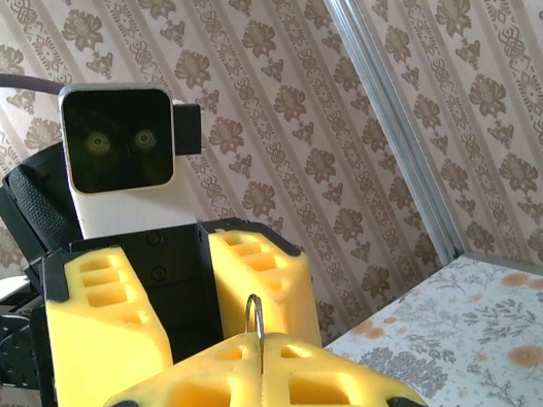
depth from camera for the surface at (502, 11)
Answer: approx. 54 cm
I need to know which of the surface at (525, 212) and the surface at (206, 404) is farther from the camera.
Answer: the surface at (525, 212)
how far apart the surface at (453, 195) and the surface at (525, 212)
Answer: approx. 15 cm
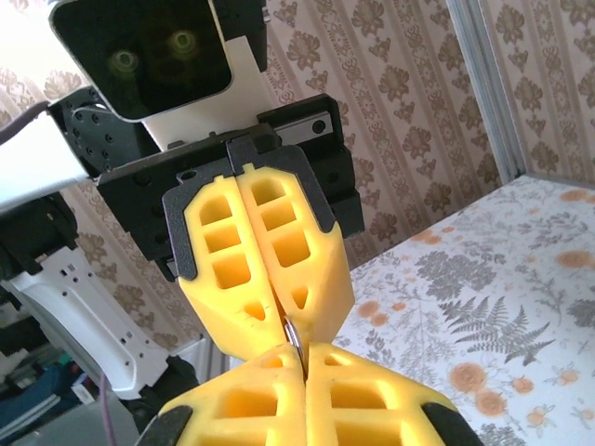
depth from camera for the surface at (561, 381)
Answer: approx. 37 cm
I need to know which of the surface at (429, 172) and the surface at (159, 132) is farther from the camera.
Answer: the surface at (429, 172)
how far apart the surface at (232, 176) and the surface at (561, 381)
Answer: approx. 42 cm
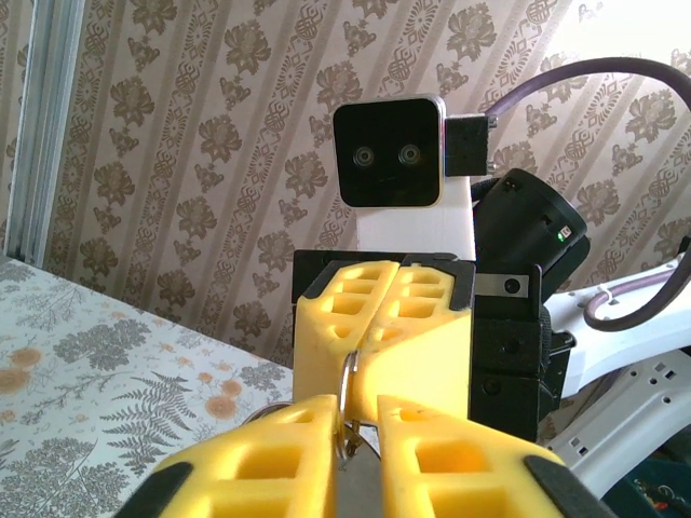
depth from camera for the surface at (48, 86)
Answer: approx. 61 cm
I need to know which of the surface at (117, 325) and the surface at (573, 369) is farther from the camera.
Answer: the surface at (117, 325)
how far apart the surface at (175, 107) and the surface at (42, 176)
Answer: approx. 25 cm
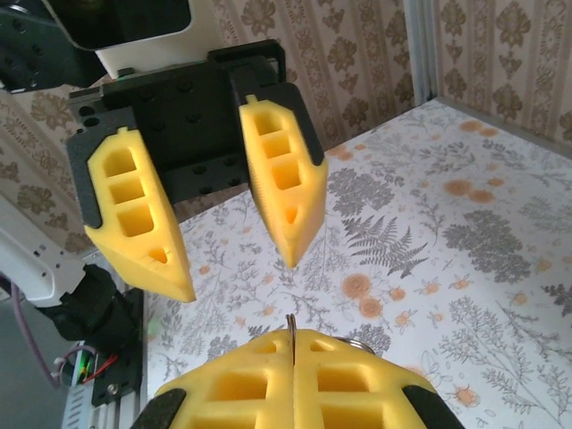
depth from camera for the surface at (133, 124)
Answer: approx. 13 cm
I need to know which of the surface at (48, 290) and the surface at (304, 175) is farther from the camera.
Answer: the surface at (48, 290)
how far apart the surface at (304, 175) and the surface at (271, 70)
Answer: approx. 5 cm
